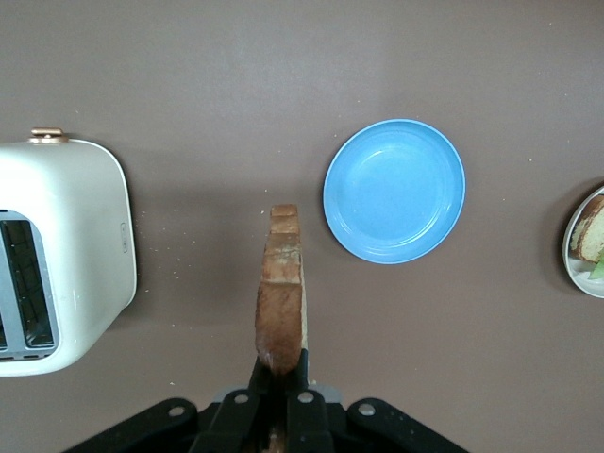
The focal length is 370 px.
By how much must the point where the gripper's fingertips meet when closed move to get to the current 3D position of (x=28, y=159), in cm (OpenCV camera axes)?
(-23.3, -12.5, 15.5)

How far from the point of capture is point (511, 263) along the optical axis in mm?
570

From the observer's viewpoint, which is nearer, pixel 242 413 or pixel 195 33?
pixel 242 413

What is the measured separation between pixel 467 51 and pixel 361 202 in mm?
241

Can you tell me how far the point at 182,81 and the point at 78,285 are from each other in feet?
0.874

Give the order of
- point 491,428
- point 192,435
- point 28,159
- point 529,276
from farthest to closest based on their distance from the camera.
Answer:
point 491,428, point 529,276, point 28,159, point 192,435

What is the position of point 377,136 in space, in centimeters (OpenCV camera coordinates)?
(9.4, -12.4, 48.1)

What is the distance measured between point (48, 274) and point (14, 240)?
5.0 cm

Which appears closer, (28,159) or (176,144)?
(28,159)

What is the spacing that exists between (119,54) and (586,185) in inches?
26.56

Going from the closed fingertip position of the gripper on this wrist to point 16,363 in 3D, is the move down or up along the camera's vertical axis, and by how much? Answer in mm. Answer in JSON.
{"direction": "down", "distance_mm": 68}

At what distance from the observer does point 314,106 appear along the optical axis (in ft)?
1.561

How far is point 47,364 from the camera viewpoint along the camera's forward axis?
35.6 centimetres

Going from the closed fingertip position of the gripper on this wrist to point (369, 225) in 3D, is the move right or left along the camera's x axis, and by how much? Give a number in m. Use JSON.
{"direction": "right", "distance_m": 0.101}

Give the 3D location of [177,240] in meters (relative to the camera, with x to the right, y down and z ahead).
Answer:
(-0.176, 0.013, 0.503)

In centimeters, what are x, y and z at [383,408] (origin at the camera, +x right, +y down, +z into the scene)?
(2.4, 5.4, 11.0)

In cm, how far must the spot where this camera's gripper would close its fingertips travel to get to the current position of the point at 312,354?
43.2

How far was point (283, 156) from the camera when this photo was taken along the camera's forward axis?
1.603ft

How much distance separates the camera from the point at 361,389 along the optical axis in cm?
60.3

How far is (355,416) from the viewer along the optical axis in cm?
10.7

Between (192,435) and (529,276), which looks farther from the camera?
(529,276)

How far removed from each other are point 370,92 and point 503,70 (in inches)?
7.32

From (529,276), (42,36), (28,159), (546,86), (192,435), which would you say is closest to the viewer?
(192,435)

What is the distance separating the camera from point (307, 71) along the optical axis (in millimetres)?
463

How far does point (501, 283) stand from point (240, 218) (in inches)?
16.58

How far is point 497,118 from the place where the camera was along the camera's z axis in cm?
50.6

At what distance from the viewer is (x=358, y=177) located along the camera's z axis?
0.500 m
